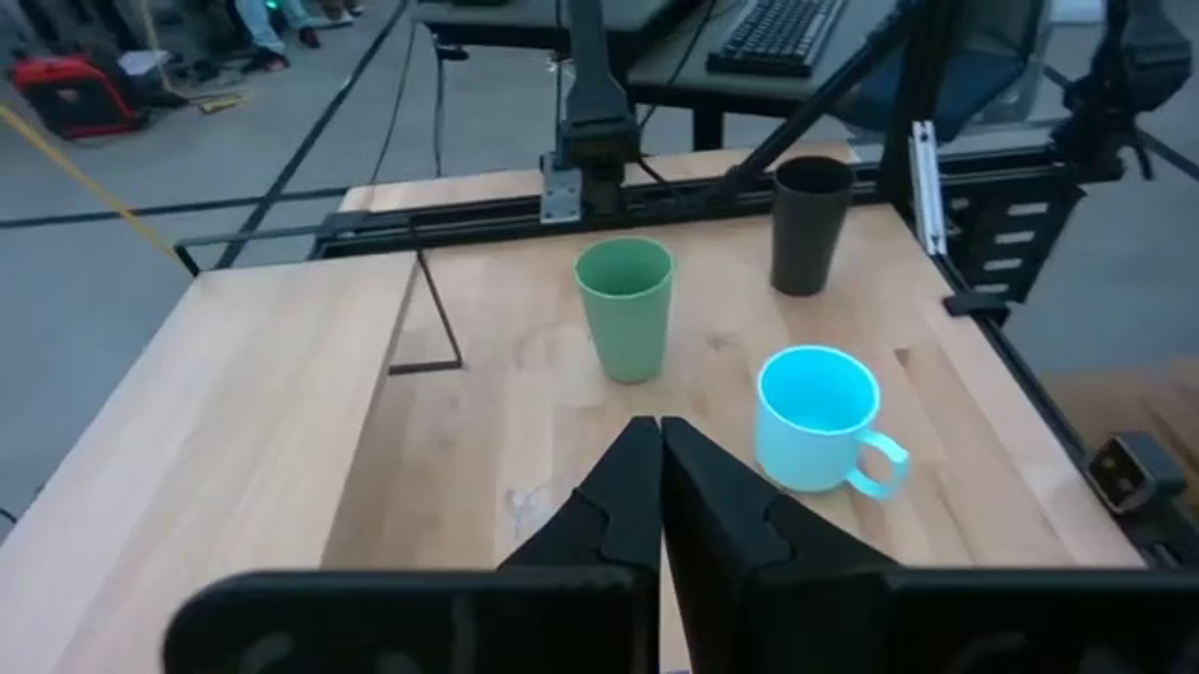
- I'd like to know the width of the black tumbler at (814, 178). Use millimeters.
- approximately 64mm
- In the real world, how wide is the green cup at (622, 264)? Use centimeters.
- approximately 7.0cm
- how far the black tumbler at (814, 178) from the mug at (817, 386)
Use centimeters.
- approximately 23.6cm
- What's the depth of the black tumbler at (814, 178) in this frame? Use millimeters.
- approximately 606mm
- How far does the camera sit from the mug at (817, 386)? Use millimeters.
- approximately 485mm
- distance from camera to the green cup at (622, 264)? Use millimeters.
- approximately 557mm
